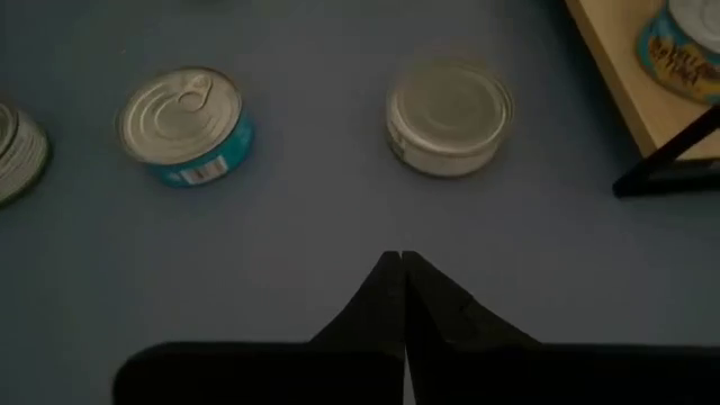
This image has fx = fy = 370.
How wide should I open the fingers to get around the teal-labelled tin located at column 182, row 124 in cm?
Around 7.9 centimetres, I'd say.
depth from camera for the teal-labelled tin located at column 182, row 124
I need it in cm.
The depth is 24.8 centimetres.
